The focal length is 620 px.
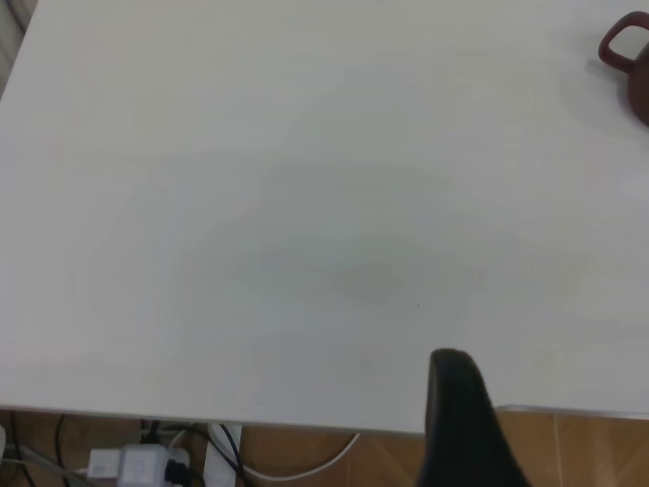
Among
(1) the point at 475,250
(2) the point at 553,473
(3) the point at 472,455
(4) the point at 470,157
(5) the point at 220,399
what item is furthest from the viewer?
(2) the point at 553,473

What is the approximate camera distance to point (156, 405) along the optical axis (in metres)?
0.455

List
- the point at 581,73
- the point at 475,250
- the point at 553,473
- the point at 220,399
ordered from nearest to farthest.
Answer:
the point at 220,399, the point at 475,250, the point at 581,73, the point at 553,473

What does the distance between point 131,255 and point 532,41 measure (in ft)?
1.383

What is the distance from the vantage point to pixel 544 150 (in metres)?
0.549

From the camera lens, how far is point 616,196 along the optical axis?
0.530 m

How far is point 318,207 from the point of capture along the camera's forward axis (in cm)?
52.5

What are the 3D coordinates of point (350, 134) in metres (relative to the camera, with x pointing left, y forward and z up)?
(-0.017, 0.556, 0.105)

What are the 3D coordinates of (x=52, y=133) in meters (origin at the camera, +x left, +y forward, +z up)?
(0.247, 0.555, 0.104)

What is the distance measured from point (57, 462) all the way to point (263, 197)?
0.964 m

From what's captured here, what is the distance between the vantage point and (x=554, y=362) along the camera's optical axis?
47.0cm

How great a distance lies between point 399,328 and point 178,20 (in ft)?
1.220

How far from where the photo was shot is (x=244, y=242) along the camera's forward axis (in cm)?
51.0

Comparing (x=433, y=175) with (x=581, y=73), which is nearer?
(x=433, y=175)

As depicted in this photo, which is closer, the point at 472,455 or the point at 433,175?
the point at 472,455

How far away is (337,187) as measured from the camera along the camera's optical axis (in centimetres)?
53.3

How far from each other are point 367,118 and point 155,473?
80.6 cm

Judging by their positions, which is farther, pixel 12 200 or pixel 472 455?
pixel 12 200

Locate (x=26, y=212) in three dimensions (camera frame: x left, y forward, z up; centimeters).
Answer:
(25.3, 52.1, 3.2)

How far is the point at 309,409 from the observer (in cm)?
45.4

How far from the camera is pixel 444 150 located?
0.549 meters

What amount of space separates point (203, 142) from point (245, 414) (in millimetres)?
242

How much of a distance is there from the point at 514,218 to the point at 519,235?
0.053ft
